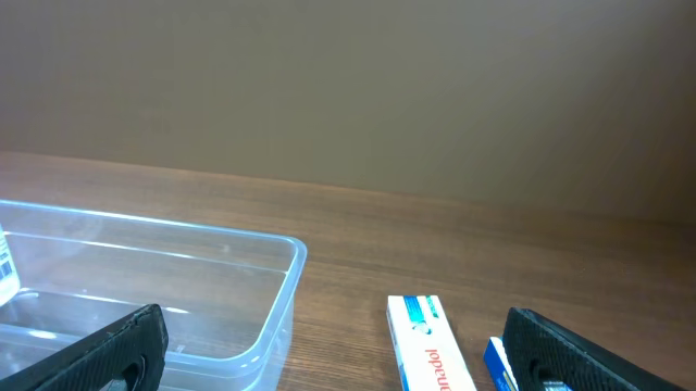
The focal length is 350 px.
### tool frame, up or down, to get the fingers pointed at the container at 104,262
down

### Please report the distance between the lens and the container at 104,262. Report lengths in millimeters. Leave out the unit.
324

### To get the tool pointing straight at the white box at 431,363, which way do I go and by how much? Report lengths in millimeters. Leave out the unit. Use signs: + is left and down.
[-69, 172]

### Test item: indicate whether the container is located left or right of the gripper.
left

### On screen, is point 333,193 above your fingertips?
yes

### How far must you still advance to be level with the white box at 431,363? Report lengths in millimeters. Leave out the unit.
131

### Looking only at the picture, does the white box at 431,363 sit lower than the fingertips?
yes

